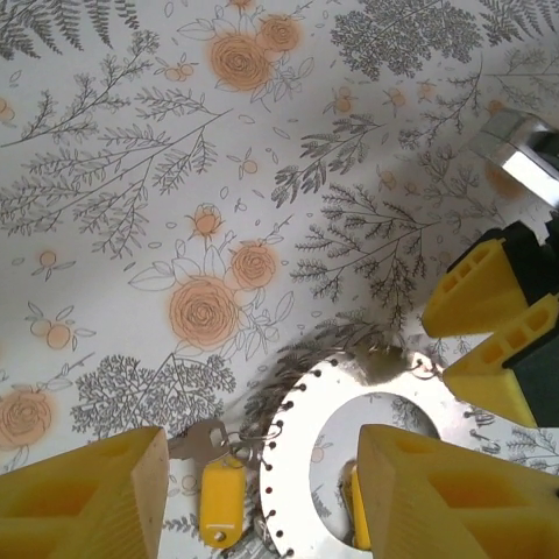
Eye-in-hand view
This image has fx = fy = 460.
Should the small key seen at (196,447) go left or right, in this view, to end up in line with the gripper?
right
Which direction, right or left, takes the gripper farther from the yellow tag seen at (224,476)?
right
